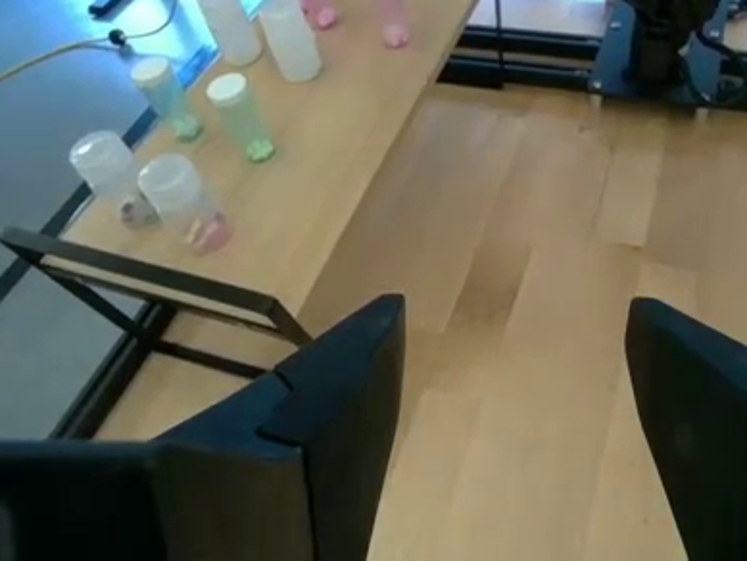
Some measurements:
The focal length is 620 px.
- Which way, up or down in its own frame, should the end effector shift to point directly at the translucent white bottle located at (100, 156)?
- down
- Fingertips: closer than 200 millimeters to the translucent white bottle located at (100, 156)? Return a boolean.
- false
